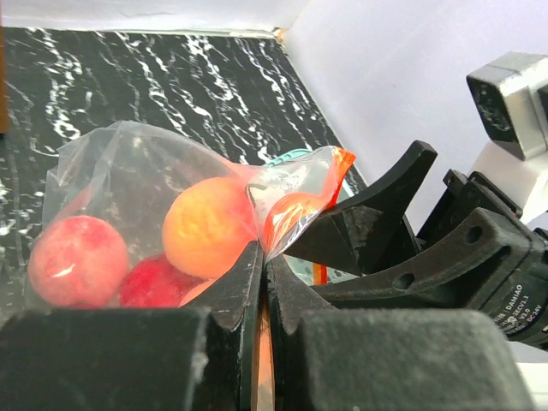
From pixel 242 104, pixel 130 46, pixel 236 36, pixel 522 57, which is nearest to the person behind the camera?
pixel 522 57

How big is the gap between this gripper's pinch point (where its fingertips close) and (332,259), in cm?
9.9

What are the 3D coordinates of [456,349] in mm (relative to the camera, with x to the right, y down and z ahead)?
(18, 13, 31)

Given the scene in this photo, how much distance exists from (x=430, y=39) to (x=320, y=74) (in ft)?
0.854

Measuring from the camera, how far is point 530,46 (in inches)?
21.63

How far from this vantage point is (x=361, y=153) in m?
0.808

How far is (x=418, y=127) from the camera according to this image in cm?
70.0

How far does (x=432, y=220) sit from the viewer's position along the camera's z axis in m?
0.211

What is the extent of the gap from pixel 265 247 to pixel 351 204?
10.5 cm

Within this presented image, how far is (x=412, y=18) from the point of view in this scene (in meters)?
0.656

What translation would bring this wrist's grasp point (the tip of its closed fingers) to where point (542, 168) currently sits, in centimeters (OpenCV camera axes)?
(12.7, -3.7, 0.2)

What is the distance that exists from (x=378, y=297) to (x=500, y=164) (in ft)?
0.321

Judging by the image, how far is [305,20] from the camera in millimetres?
824

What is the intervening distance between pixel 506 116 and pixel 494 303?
8.4 cm

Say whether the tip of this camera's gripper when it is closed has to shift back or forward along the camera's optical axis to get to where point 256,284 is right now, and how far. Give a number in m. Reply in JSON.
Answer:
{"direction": "back", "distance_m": 0.049}

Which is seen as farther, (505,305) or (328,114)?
(328,114)

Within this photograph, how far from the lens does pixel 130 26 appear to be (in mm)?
579

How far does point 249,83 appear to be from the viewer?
0.691 meters

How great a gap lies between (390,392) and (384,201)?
0.650 ft

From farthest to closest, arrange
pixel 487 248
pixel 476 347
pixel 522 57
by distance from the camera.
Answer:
1. pixel 522 57
2. pixel 487 248
3. pixel 476 347

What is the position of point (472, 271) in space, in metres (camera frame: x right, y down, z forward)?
(0.083, 0.026, 0.135)

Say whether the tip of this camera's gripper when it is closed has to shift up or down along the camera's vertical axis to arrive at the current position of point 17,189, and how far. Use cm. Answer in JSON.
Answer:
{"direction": "up", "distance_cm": 4.0}

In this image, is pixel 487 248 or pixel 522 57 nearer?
pixel 487 248

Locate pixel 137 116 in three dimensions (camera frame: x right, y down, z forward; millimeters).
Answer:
(-199, -140, 511)

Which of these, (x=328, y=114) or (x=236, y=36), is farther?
(x=328, y=114)

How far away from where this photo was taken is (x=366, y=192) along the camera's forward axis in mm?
223

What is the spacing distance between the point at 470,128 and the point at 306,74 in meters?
0.408
